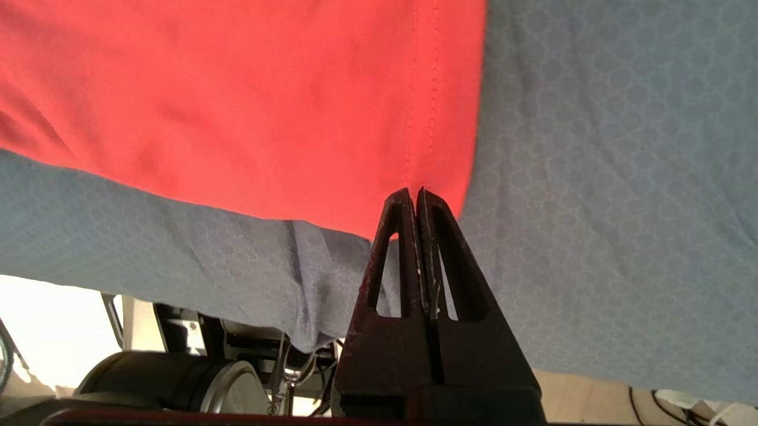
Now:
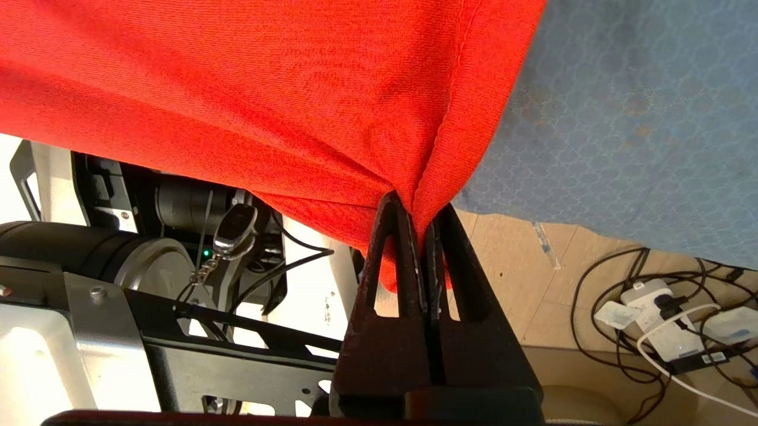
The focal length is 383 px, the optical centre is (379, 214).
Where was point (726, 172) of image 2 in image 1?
[712, 356]
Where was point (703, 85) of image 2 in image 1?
[674, 305]
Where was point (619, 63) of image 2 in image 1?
[606, 294]
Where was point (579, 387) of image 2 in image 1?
out of view
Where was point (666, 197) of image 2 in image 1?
[669, 370]
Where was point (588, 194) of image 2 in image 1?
[603, 368]
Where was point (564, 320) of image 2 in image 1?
[622, 398]
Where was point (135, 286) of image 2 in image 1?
[217, 412]
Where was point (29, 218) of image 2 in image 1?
[112, 332]
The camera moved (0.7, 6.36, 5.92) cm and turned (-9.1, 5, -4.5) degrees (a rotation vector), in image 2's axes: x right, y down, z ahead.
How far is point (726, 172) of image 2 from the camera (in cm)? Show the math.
In image 1: (712, 356)
Lens distortion: small
Corrected for the turn = (712, 356) rotated by (9.1, -5, 4.5) degrees = (636, 305)
Parallax in y = 305 - 172 = 133 px
Pixels from centre = 305 - 214 = 91 px
Depth = (focal length * move down - pixels from centre * move ahead) / parallax = (383 * 6.36 - 91 * 5.92) / 133 = (2435.88 - 538.72) / 133 = 1897.16 / 133 = 14.3 cm
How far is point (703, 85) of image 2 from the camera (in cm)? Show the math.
In image 1: (674, 305)
Lens distortion: small
Corrected for the turn = (674, 305) rotated by (9.1, -5, 4.5) degrees = (612, 259)
Parallax in y = 259 - 85 = 174 px
Pixels from centre = 259 - 214 = 45 px
Depth = (focal length * move down - pixels from centre * move ahead) / parallax = (383 * 6.36 - 45 * 5.92) / 174 = (2435.88 - 266.4) / 174 = 2169.48 / 174 = 12.5 cm
